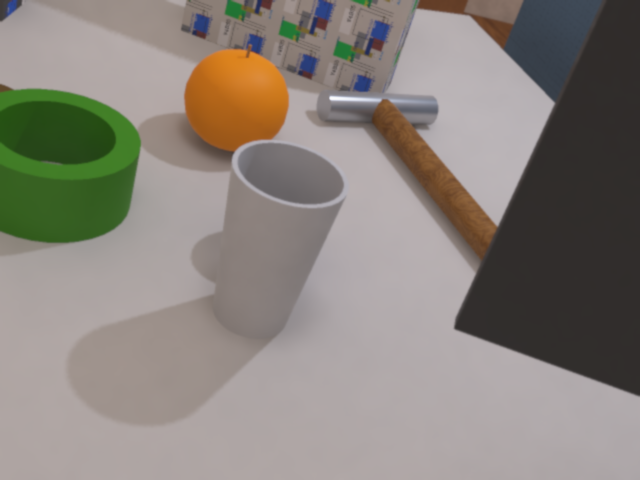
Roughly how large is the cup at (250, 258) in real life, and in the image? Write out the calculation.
True size ~ 11.7 cm
Edge pixels: (220, 323), (303, 146)
Size in pixels = sqrt((303 - 220)**2 + (323 - 146)**2) = 195 px
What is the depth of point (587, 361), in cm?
39.1
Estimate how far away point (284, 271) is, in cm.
51.6
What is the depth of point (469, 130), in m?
0.86
